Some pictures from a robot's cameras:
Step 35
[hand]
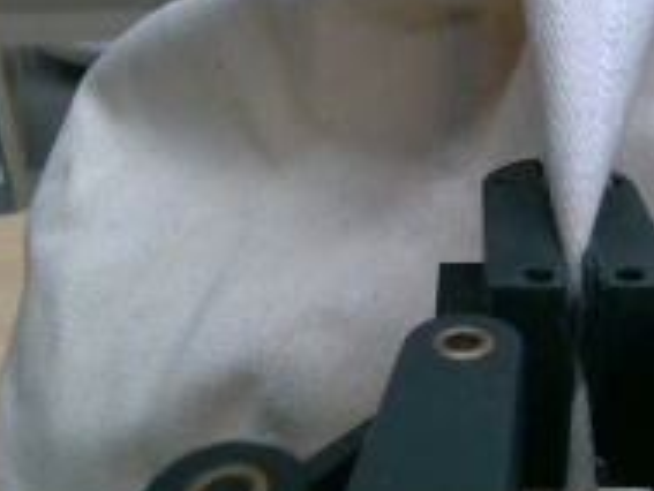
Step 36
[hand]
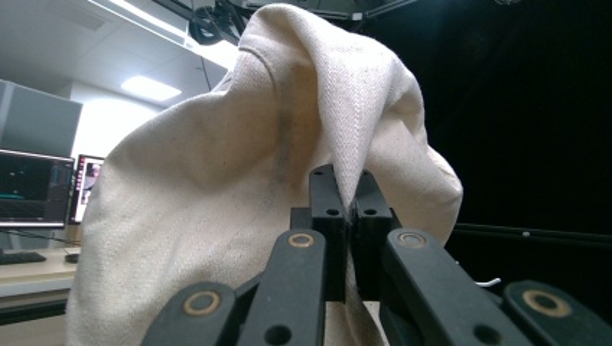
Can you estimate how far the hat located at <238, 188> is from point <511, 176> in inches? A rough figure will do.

42 inches

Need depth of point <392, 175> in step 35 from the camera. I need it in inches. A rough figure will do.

6 inches

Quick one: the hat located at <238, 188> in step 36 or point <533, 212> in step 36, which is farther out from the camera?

point <533, 212> in step 36

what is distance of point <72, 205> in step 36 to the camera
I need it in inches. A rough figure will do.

64 inches

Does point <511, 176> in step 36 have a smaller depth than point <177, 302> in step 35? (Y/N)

N

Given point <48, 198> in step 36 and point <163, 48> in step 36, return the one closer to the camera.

point <48, 198> in step 36

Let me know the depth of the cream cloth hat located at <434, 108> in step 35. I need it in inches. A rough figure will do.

5 inches

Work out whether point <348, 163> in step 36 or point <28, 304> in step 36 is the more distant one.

point <28, 304> in step 36

